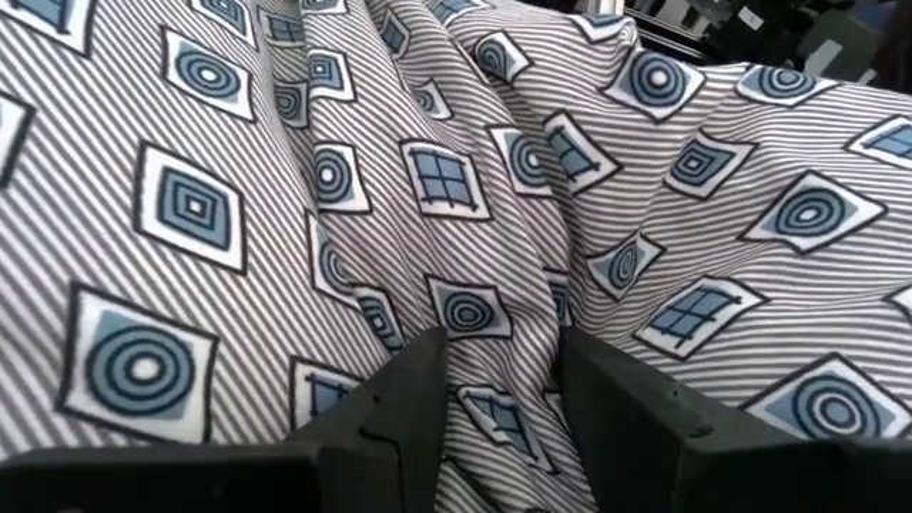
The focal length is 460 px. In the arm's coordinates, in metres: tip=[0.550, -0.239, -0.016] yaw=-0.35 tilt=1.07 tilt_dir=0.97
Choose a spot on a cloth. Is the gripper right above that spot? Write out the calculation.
Cloth: at (295, 193)
Spot straight below the gripper: (502, 341)
Offset right in the picture ~ -0.052 m
Offset up in the picture ~ 0.021 m
Picture right, in the arm's axes = (cos(yaw), sin(yaw)) = (cos(-0.35), sin(-0.35)) = (0.939, -0.343)
Picture up, in the arm's axes = (-sin(yaw), cos(yaw)) = (0.343, 0.939)
Move = offset right * picture right + offset up * picture up = -0.052 * (0.939, -0.343) + 0.021 * (0.343, 0.939) = (-0.042, 0.038) m
Target = tip + move = (0.550, -0.239) + (-0.042, 0.038) = (0.508, -0.201) m
Distance to move = sqrt((-0.042)**2 + 0.038**2) = 0.057 m
Lined up (within 0.02 m)? 0.057 >= 0.02, so no
